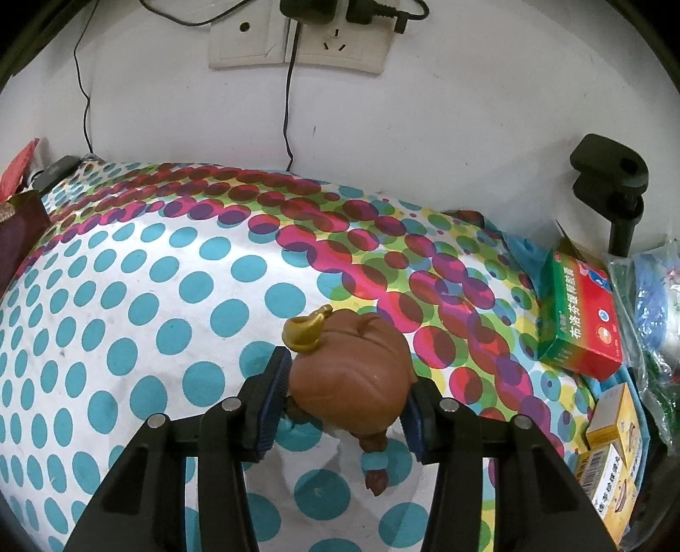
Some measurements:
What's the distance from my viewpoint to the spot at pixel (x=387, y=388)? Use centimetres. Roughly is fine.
roughly 8 centimetres
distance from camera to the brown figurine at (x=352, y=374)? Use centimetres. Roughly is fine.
roughly 8 centimetres
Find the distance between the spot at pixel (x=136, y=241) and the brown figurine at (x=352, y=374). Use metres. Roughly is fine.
roughly 0.20 metres
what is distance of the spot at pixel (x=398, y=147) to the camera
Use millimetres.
roughly 206 millimetres
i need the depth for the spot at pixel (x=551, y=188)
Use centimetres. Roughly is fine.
roughly 18 centimetres
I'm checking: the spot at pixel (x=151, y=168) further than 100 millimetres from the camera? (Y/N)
Y
